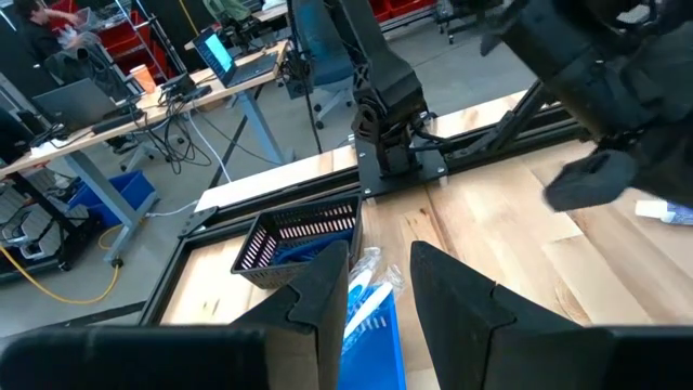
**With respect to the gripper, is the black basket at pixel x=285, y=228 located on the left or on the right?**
Left, judging by the image.

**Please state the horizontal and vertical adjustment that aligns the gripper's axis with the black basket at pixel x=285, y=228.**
Go 10.4 cm to the left and 15.8 cm down.

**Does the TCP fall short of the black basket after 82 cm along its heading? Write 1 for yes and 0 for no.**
0

